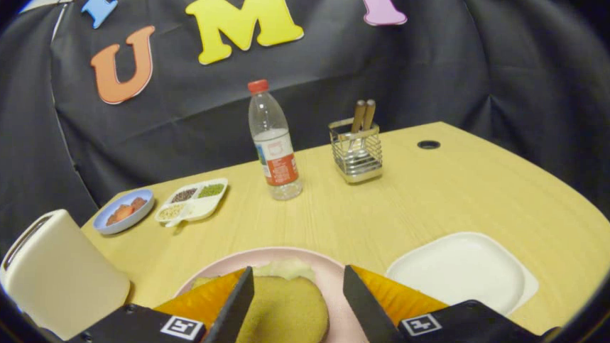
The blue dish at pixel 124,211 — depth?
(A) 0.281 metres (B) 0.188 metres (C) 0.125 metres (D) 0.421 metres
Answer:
D
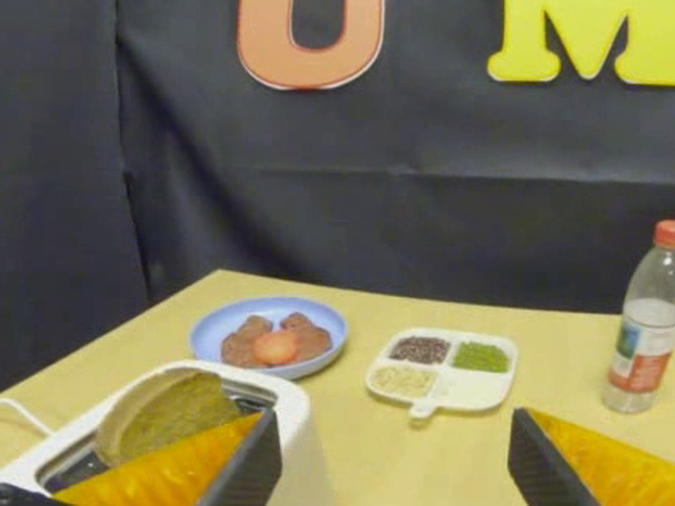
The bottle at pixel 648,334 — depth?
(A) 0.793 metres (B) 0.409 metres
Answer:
B
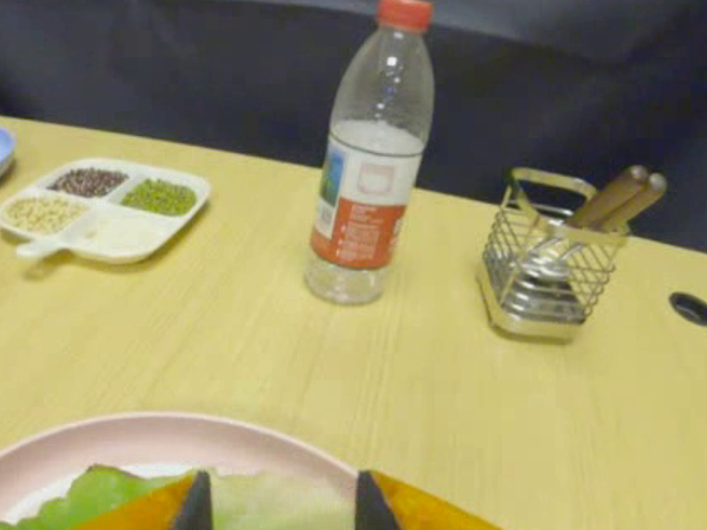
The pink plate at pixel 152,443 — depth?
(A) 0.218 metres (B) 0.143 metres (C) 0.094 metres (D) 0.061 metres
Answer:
A
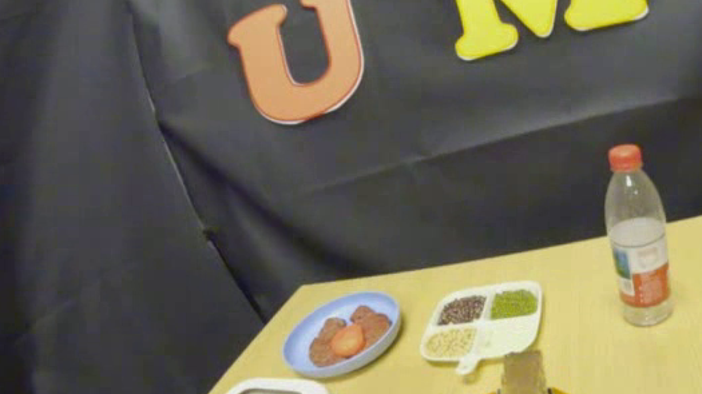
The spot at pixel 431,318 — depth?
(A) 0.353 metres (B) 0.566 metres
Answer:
B
